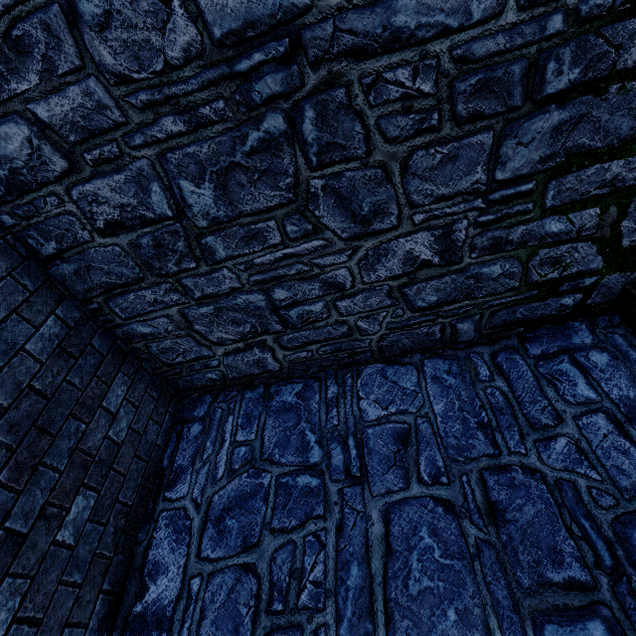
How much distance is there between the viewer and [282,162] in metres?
2.01

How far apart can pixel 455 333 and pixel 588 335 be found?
1123 millimetres

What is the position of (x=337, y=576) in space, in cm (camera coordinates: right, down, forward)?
(13, 176, 216)

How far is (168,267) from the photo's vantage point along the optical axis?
2.52 metres

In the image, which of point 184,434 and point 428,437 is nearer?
point 428,437

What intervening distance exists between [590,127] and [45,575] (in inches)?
173

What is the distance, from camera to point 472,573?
1973 millimetres

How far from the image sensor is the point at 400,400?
9.64 feet

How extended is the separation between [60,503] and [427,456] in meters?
2.70

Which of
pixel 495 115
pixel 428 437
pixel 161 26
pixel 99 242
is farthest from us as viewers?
pixel 428 437

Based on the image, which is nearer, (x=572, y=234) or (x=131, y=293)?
(x=572, y=234)

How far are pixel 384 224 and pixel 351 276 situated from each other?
1.65ft

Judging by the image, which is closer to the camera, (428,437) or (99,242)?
(99,242)

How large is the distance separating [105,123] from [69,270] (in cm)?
126

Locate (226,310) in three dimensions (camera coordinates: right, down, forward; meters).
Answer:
(-0.82, -0.07, 2.83)

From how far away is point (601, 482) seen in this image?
210cm

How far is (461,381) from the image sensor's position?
9.52ft

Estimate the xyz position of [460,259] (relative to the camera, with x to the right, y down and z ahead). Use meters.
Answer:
(1.13, -0.46, 2.51)

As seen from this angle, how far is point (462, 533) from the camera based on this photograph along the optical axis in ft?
6.98

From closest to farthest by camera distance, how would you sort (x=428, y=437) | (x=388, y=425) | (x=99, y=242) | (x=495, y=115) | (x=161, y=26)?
(x=161, y=26), (x=495, y=115), (x=99, y=242), (x=428, y=437), (x=388, y=425)

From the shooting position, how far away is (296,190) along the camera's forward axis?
2125mm

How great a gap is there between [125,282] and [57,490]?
1.57m

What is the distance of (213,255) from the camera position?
246 centimetres
